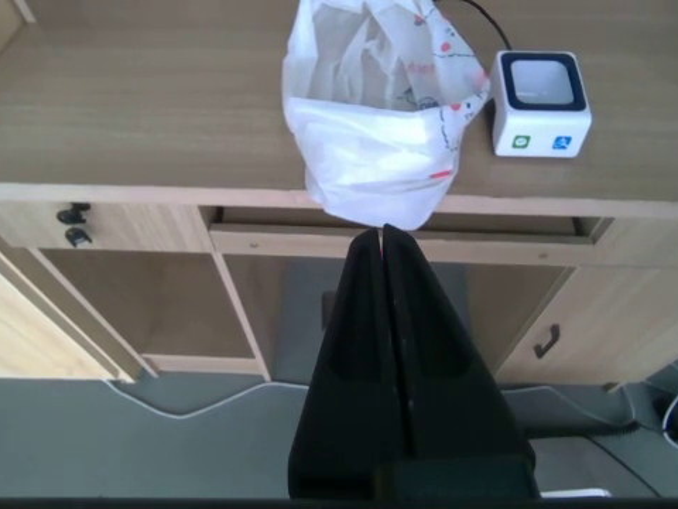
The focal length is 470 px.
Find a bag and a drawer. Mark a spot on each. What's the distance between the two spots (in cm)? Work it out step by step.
Bag: pixel (383, 75), depth: about 63.7 cm
Drawer: pixel (126, 226), depth: about 61.6 cm
Offset across the image: about 39.7 cm
Depth offset = 63.7 - 61.6 = 2.1 cm
Total distance = sqrt(offset across the image^2 + depth offset^2) = sqrt(39.7^2 + 2.1^2) = 39.8 cm
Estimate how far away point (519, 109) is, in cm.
51.5
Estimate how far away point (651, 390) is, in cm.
111.7
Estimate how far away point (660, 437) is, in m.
1.06
